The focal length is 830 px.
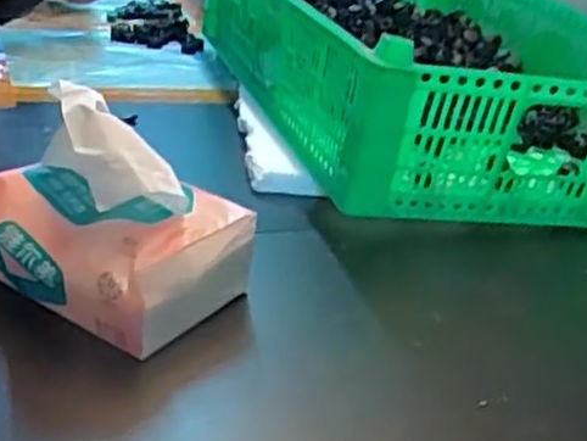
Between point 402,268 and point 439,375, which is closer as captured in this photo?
point 439,375

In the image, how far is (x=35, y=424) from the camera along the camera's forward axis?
35.3 centimetres

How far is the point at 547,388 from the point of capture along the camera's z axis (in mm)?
426

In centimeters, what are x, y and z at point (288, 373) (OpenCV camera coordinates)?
(-0.3, 7.6, 41.0)

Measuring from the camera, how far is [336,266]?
1.708 feet

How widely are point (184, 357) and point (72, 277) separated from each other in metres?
0.069

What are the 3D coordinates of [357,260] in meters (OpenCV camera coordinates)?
(0.040, 0.025, 0.533)

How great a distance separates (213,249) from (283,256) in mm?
103

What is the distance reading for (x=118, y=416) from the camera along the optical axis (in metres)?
0.365

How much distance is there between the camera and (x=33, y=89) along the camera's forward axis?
0.729m

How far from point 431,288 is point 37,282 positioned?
9.13 inches

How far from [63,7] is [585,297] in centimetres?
73.5

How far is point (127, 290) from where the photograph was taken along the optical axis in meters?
0.391

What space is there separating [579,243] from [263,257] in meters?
0.227

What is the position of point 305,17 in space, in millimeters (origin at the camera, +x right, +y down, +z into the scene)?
(7, -149, 632)

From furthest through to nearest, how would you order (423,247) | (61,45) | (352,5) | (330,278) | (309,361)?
(61,45) → (352,5) → (423,247) → (330,278) → (309,361)

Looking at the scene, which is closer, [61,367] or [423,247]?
[61,367]

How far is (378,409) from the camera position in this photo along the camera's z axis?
1.311 ft

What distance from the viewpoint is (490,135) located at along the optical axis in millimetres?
559

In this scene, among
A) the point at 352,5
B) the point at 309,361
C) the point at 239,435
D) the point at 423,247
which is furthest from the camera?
the point at 352,5

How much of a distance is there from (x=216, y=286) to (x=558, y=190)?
27.7 centimetres

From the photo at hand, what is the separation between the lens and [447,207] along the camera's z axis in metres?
0.579

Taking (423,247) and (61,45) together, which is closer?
(423,247)
